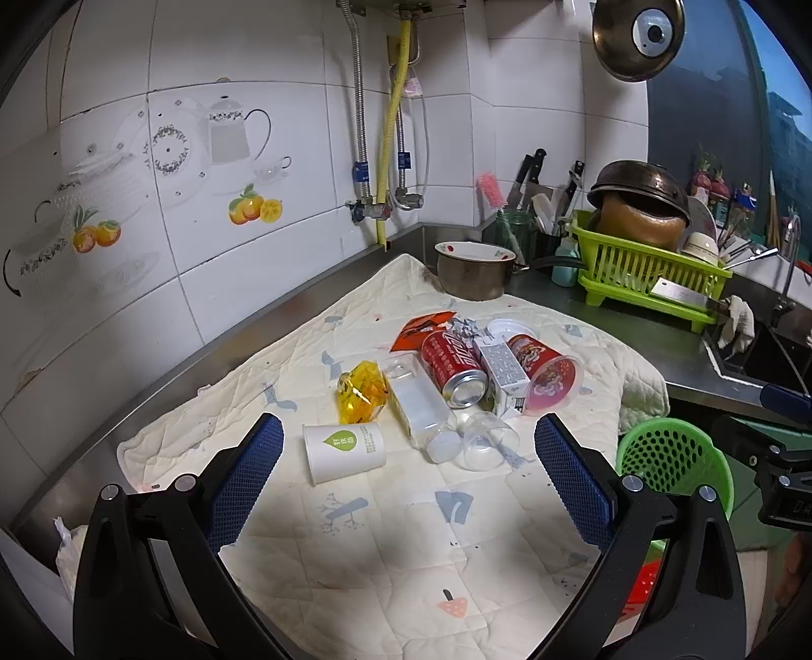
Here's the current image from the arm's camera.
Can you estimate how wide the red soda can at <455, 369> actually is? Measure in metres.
About 0.061 m across.

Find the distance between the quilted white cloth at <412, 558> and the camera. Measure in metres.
Somewhere near 0.244 m.

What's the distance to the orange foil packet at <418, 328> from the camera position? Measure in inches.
Close to 19.7 in.

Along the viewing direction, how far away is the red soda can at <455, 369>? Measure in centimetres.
Close to 38.7 cm.

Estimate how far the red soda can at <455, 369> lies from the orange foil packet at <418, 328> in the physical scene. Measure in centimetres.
approx 13.2 cm

